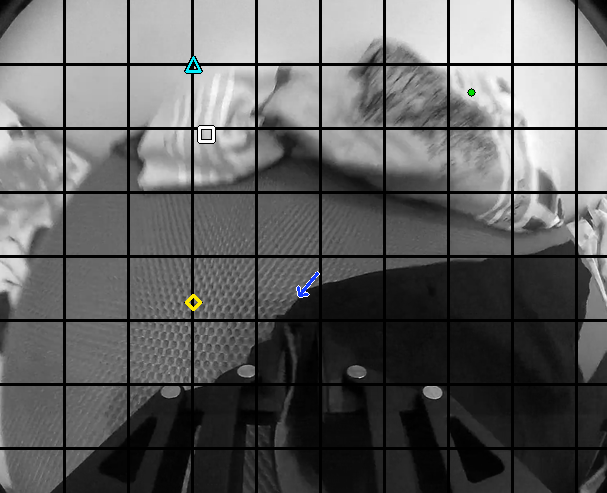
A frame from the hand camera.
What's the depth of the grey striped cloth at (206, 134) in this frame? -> 19.6 cm
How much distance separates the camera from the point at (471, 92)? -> 24.9 cm
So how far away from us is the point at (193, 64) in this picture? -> 24.4 cm
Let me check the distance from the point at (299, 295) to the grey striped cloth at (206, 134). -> 16.2 cm
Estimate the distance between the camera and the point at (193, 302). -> 15.1 cm
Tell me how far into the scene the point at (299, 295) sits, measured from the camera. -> 17.1 cm
